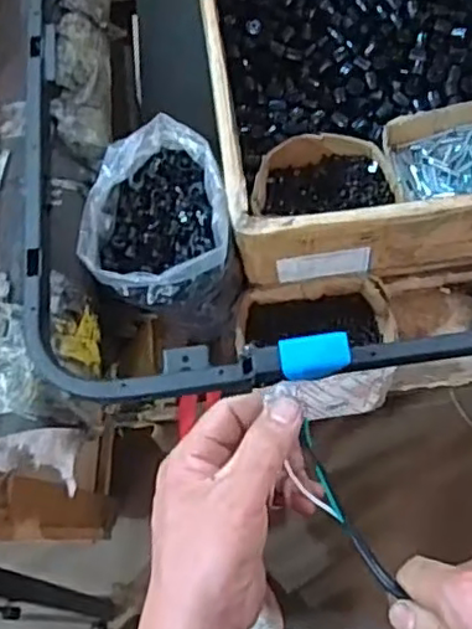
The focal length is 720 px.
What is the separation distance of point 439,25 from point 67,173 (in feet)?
1.626

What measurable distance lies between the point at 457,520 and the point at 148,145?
1024 mm

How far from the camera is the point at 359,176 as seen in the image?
824mm

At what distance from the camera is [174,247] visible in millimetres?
724

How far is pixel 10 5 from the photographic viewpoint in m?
0.771

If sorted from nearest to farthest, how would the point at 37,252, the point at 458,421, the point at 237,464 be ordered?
the point at 237,464 < the point at 37,252 < the point at 458,421

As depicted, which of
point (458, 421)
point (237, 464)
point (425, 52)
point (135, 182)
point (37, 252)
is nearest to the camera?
point (237, 464)

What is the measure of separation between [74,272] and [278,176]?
275 mm

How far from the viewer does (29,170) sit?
0.682m

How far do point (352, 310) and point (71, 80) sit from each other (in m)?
0.403

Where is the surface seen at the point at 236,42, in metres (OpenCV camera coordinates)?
(-0.001, -0.354, 0.903)

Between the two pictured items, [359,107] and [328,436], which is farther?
[328,436]

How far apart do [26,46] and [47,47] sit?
2.1 cm

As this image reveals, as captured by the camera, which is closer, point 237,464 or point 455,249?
point 237,464

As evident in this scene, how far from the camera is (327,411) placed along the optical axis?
77.7 centimetres

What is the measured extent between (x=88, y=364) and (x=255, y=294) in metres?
0.220

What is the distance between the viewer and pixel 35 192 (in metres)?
0.669

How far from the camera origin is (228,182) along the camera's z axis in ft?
2.318

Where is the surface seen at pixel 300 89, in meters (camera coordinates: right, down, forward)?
(0.083, -0.291, 0.899)

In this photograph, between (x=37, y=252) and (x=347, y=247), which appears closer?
(x=37, y=252)

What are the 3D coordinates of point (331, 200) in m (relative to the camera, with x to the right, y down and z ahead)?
(0.112, -0.134, 0.829)

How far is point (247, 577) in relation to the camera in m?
0.429

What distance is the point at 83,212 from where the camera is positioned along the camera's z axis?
719mm
